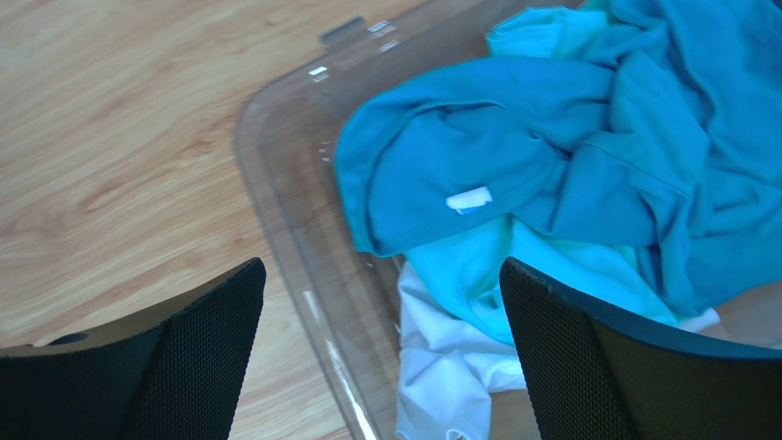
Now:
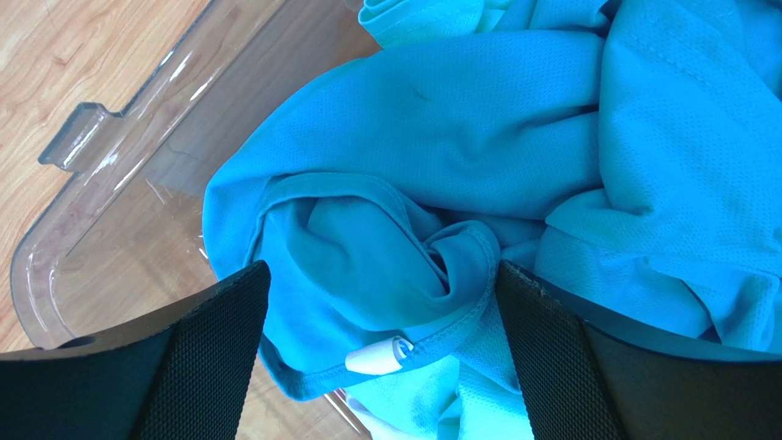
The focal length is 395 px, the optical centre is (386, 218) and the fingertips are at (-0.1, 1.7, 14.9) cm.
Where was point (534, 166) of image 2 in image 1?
[574, 119]
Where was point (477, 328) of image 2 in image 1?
[537, 190]
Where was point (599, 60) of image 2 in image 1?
[612, 80]
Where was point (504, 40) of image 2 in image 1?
[566, 61]
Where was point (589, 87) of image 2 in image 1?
[606, 91]
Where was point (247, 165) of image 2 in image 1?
[403, 94]
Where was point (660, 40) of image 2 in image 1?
[643, 75]
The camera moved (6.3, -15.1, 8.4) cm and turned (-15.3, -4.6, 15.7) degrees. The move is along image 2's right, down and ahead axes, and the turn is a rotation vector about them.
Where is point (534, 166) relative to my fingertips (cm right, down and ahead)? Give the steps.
Match in image 1: (574, 119)
Lens distortion: small
With the camera's turn undone = (574, 119) rotated by (15.3, 4.6, -15.7) degrees = (587, -75)
Disparity in y = -75 - 166 = -241 px
Pixels from centre = -75 - 218 = -293 px
Depth = (focal length * move down - pixels from centre * move ahead) / disparity = (395 * (-15.1) - (-293) * 8.4) / (-241) = (-5964.5 - (-2461.2)) / (-241) = -3503.3 / (-241) = 14.5 cm
Right of the camera = (x - centre x) * depth / focal length = (534 - 386) * 14.5 / 395 = 5.4 cm
Down from the camera = (y - centre y) * depth / focal length = (166 - 218) * 14.5 / 395 = -1.9 cm
From the fingertips = (right, down, depth) - fingertips = (5.4, -1.9, 14.5) - (-0.1, 1.7, 14.9) = (5.5, -3.6, -0.4) cm
Would closing now pinch that exact spot? no
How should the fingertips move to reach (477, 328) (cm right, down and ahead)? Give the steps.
Match in image 1: (537, 190)
Lens distortion: small
With the camera's turn undone = (537, 190) rotated by (15.3, 4.6, -15.7) degrees = (557, 27)
Disparity in y = 27 - 328 = -301 px
Pixels from centre = 27 - 218 = -191 px
Depth = (focal length * move down - pixels from centre * move ahead) / disparity = (395 * (-15.1) - (-191) * 8.4) / (-301) = (-5964.5 - (-1604.4)) / (-301) = -4360.1 / (-301) = 14.5 cm
Right of the camera = (x - centre x) * depth / focal length = (477 - 386) * 14.5 / 395 = 3.3 cm
Down from the camera = (y - centre y) * depth / focal length = (328 - 218) * 14.5 / 395 = 4.0 cm
From the fingertips = (right, down, depth) - fingertips = (3.3, 4.0, 14.5) - (-0.1, 1.7, 14.9) = (3.4, 2.3, -0.4) cm
Would closing now pinch that exact spot? maybe
